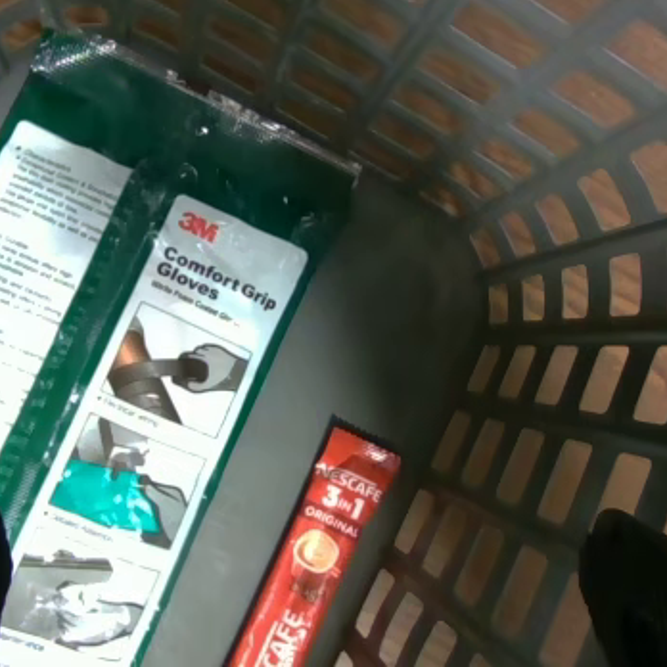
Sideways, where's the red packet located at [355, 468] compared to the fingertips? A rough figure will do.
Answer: 29 millimeters to the right
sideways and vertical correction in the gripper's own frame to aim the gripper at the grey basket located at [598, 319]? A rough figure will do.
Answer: 109 millimeters to the right / 23 millimeters down
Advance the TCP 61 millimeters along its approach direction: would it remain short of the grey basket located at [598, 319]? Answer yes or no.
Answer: yes
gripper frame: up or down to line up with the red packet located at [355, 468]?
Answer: down
